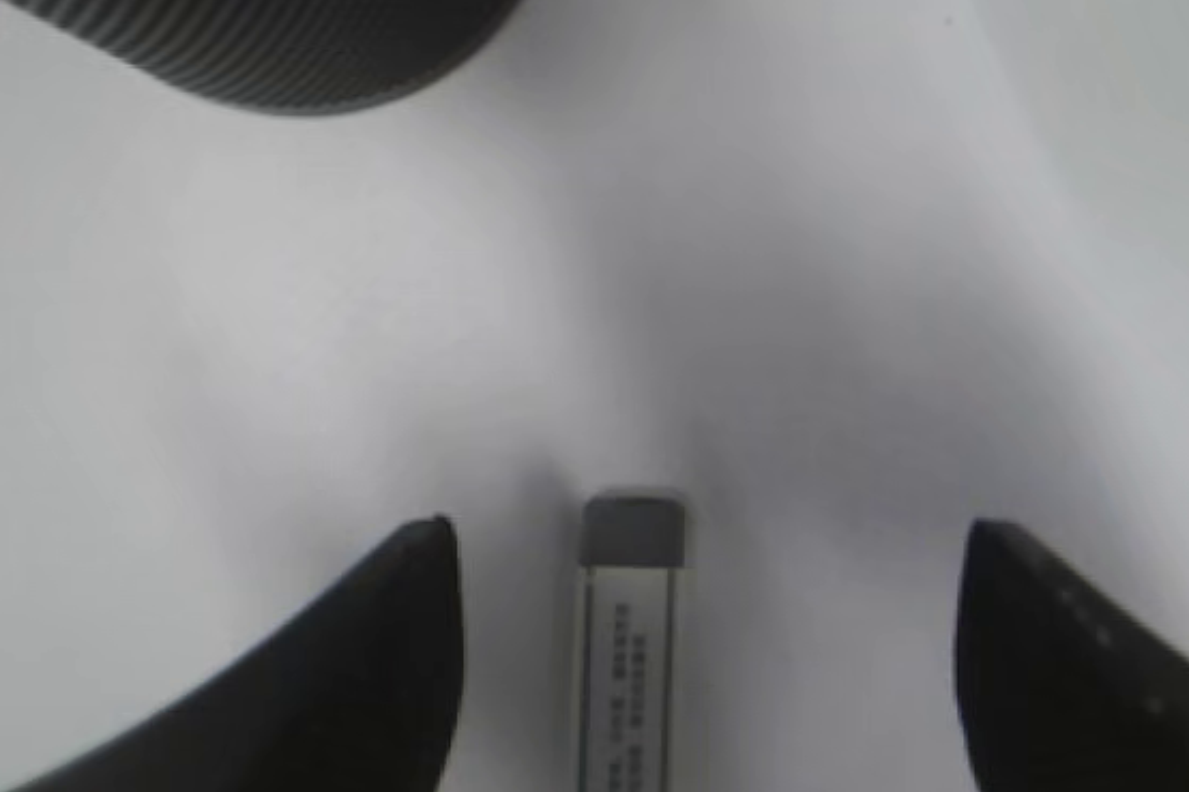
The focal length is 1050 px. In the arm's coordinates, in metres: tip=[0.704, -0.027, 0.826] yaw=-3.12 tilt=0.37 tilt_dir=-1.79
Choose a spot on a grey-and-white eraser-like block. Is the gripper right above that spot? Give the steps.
Grey-and-white eraser-like block: pixel (634, 529)
Where the gripper would land: (681, 549)
Offset right in the image ~ -0.007 m
Offset up in the image ~ 0.003 m
Image right, in the arm's axes = (cos(yaw), sin(yaw)) = (cos(-3.12), sin(-3.12)) = (-1.000, -0.022)
Image up, in the arm's axes = (-sin(yaw), cos(yaw)) = (0.022, -1.000)
Move = offset right * image right + offset up * image up = -0.007 * (-1.000, -0.022) + 0.003 * (0.022, -1.000) = (0.007, -0.003) m
Target = tip + move = (0.704, -0.027) + (0.007, -0.003) = (0.711, -0.030) m
Distance to move = sqrt(0.007**2 + (-0.003)**2) = 0.008 m
Lined up (within 0.02 m)? 0.008 < 0.02, so yes
